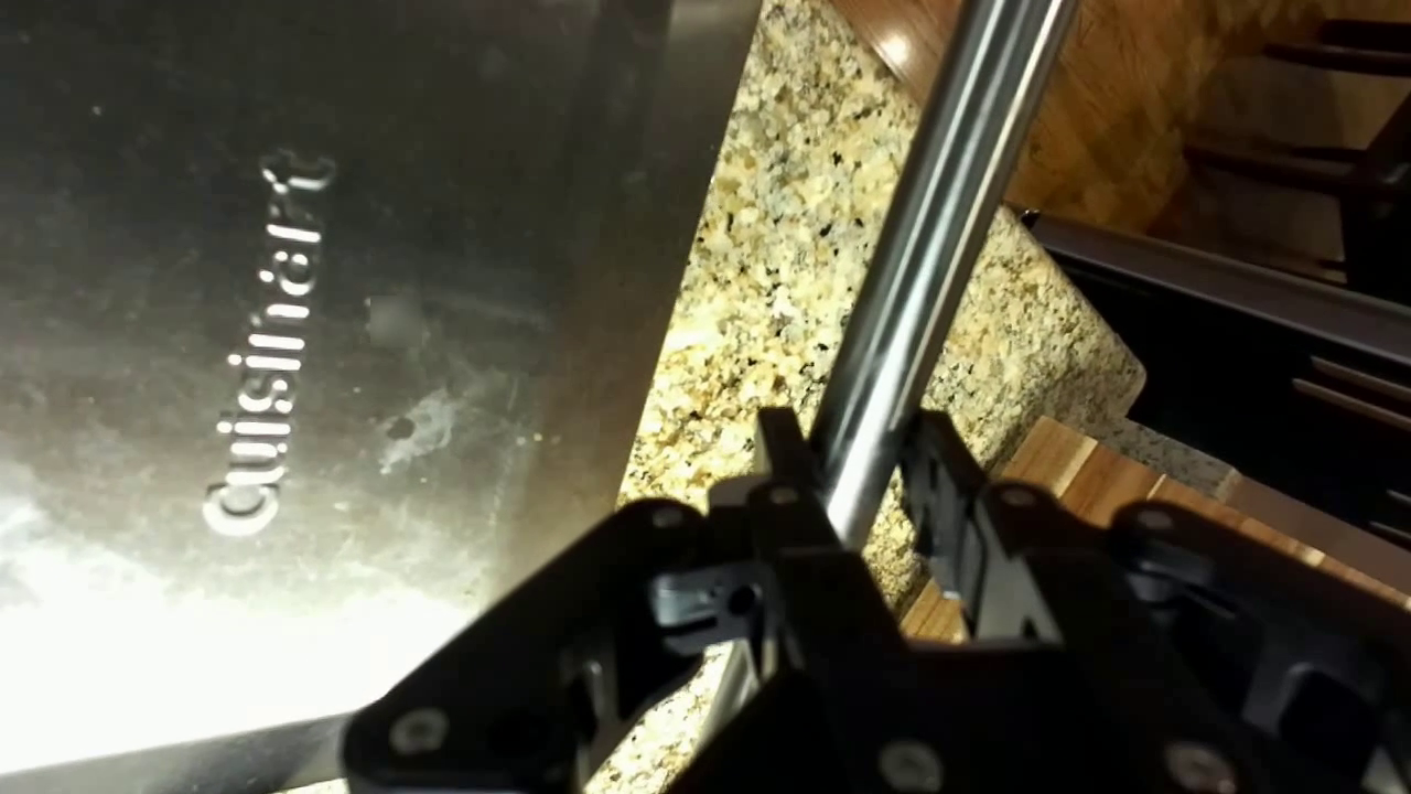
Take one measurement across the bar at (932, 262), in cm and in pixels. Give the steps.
Actual size ~ 1.8 cm
Edges: (879, 243), (969, 276)
Size in pixels = sqrt((969 - 879)**2 + (276 - 243)**2) = 96 px
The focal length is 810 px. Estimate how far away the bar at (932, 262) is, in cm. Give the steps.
Depth = focal length * actual size / size in pixels = 810 * 1.8 / 96 = 15.2 cm
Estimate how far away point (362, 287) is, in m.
0.188
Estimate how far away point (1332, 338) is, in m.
0.620
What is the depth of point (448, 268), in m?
0.198
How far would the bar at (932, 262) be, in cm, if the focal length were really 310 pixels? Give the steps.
Depth = focal length * actual size / size in pixels = 310 * 1.8 / 96 = 5.8 cm
